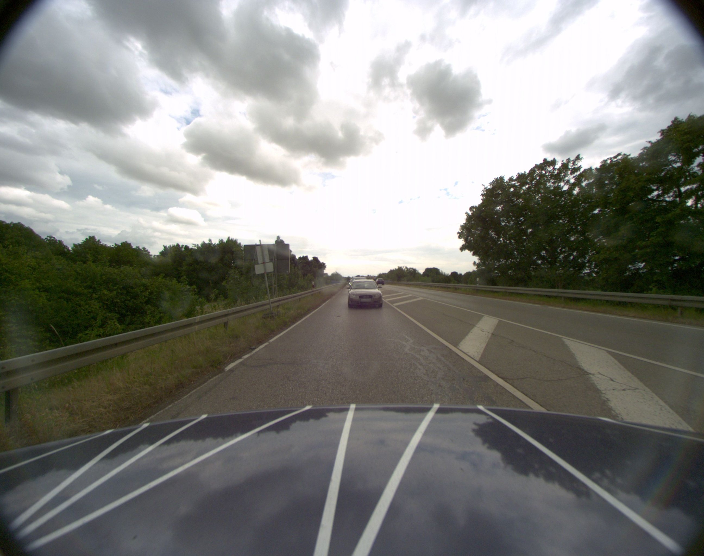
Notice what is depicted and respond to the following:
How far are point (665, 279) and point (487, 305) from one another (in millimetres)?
7098

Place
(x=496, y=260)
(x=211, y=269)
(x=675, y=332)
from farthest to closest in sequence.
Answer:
(x=211, y=269), (x=496, y=260), (x=675, y=332)

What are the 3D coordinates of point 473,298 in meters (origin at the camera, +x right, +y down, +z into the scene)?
(8.08, 1.20, 16.67)

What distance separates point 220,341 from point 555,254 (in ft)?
73.7

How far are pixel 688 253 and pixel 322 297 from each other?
59.5 feet

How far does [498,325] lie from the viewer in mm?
7862

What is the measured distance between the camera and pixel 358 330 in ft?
25.2

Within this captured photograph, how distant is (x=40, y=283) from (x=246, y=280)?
8741mm

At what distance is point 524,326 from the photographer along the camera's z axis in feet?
25.0

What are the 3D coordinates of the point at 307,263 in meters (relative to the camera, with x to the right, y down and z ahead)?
(-10.16, -3.79, 54.77)

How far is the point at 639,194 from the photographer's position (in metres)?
11.1

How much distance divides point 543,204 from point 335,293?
18.1m

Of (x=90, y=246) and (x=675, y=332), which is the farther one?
(x=90, y=246)

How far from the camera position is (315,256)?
64.2 metres

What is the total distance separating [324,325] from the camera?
8.75 meters

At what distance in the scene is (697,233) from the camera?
31.8 ft

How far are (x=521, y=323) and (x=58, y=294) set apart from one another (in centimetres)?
1970

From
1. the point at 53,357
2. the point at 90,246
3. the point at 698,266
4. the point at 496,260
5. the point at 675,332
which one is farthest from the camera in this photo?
the point at 90,246

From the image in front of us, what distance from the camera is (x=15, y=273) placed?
10119mm

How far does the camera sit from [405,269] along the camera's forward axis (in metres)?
69.1

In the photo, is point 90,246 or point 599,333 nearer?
point 599,333

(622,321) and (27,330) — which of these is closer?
(622,321)

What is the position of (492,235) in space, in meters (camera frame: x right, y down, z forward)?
(10.56, -3.46, 18.80)
